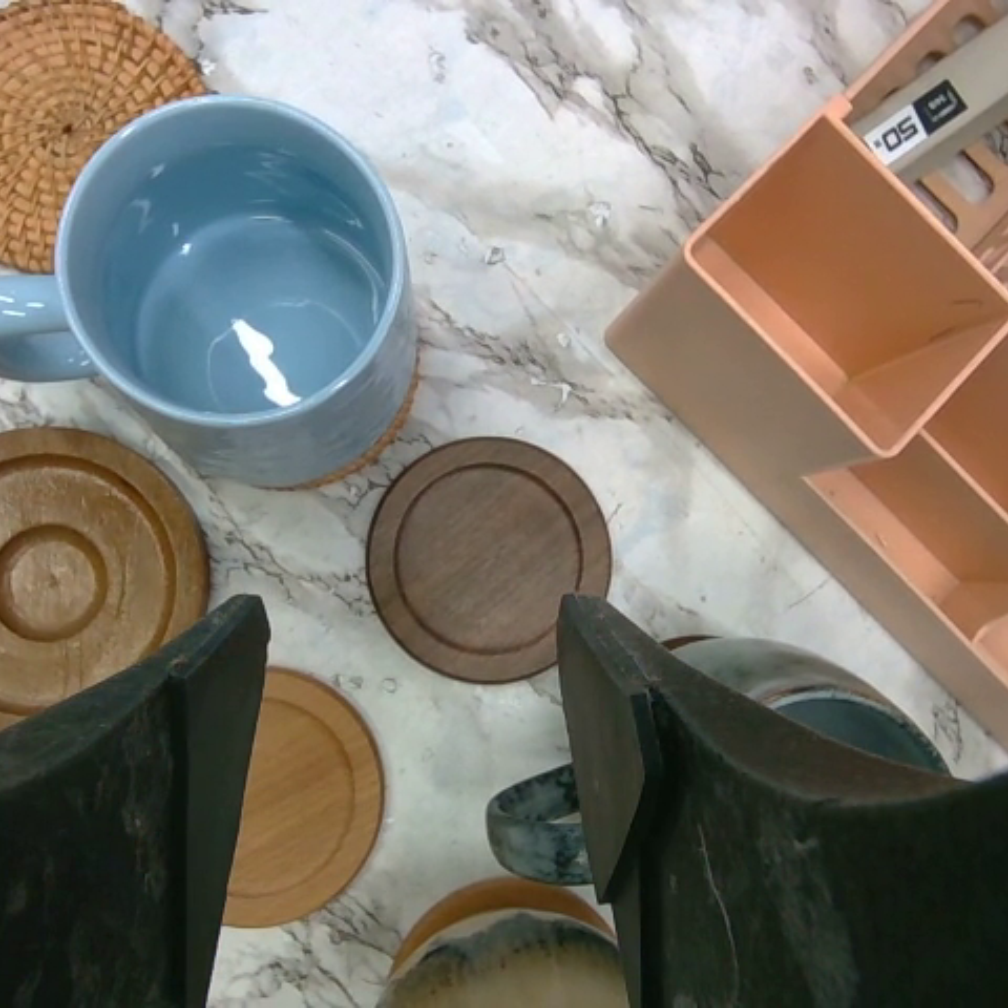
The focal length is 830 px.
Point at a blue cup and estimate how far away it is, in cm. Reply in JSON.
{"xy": [227, 282], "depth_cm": 29.4}
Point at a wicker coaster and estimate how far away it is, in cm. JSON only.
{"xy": [47, 78], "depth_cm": 30.3}
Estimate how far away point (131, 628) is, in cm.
28.7
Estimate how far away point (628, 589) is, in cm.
31.1
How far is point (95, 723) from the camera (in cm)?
8.8
